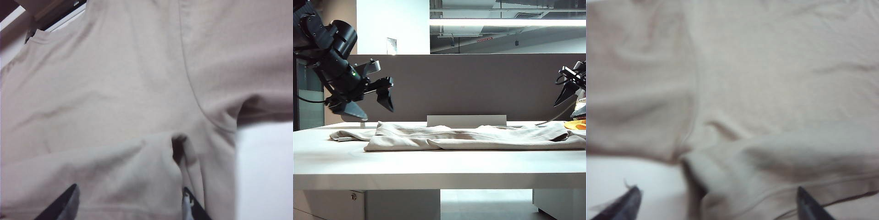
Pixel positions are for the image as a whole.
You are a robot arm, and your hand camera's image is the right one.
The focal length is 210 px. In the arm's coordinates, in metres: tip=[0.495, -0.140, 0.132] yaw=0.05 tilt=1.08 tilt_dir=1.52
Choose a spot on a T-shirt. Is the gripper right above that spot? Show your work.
T-shirt: pixel (769, 91)
Going straight down, the gripper lands at: (703, 214)
Error right in the picture ≈ 0.060 m
Error up in the picture ≈ 0.125 m
Picture right, in the arm's axes = (cos(yaw), sin(yaw)) = (cos(0.05), sin(0.05)) = (0.999, 0.050)
Picture up, in the arm's axes = (-sin(yaw), cos(yaw)) = (-0.050, 0.999)
Move = error right × picture right + error up × picture up = 0.060 × (0.999, 0.050) + 0.125 × (-0.050, 0.999) = (0.054, 0.128) m
Goal = tip + move = (0.495, -0.140) + (0.054, 0.128) = (0.549, -0.012) m
Length of the move = √(0.054² + 0.128²) = 0.139 m
Lined up (within 0.02 m)? 0.139 ≥ 0.02, so no
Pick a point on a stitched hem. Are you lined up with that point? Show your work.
Stitched hem: pixel (787, 193)
Going straight down, the gripper lands at: (703, 214)
Error right in the picture ≈ 0.068 m
Error up in the picture ≈ 0.017 m
Picture right, in the arm's axes = (cos(yaw), sin(yaw)) = (cos(0.05), sin(0.05)) = (0.999, 0.050)
Picture up, in the arm's axes = (-sin(yaw), cos(yaw)) = (-0.050, 0.999)
Move = error right × picture right + error up × picture up = 0.068 × (0.999, 0.050) + 0.017 × (-0.050, 0.999) = (0.067, 0.020) m
Goal = tip + move = (0.495, -0.140) + (0.067, 0.020) = (0.562, -0.120) m
Length of the move = √(0.067² + 0.020²) = 0.070 m
Lined up (within 0.02 m)? 0.070 ≥ 0.02, so no
